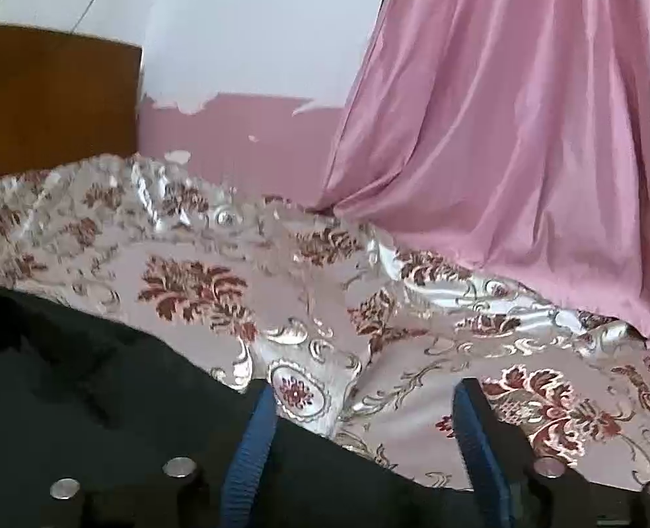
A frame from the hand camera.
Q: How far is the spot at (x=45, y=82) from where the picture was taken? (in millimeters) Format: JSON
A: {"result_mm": 947}
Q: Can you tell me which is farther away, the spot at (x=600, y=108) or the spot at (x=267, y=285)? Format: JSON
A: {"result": "spot at (x=600, y=108)"}
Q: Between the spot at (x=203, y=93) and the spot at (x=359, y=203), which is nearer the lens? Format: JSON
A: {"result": "spot at (x=359, y=203)"}
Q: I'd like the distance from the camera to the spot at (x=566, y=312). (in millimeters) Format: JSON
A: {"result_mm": 810}
